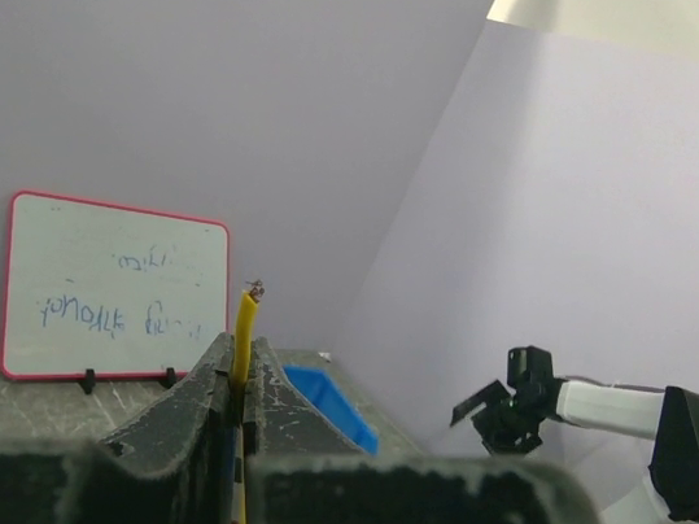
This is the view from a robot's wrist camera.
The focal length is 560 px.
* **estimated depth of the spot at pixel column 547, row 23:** 1.21m
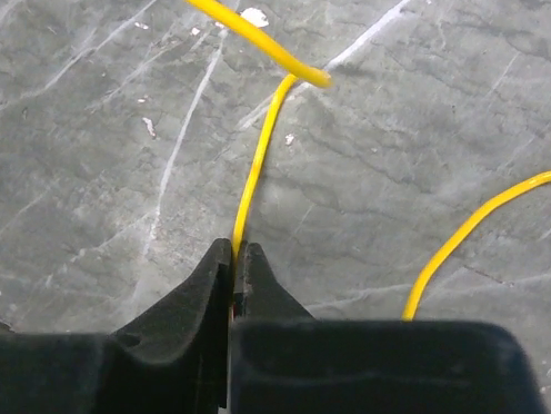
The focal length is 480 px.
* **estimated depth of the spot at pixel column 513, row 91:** 0.14m
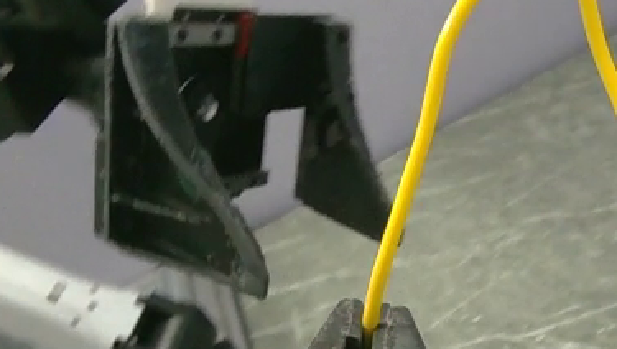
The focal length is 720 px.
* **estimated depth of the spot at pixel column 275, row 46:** 0.37m
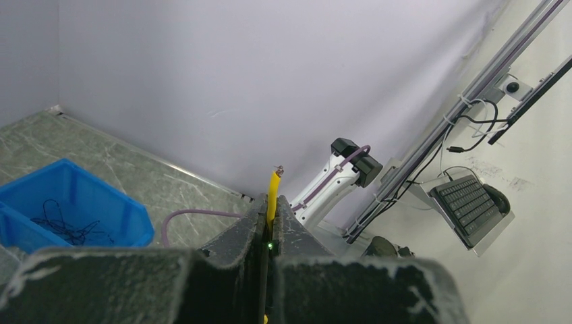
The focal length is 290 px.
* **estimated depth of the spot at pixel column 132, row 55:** 0.78m
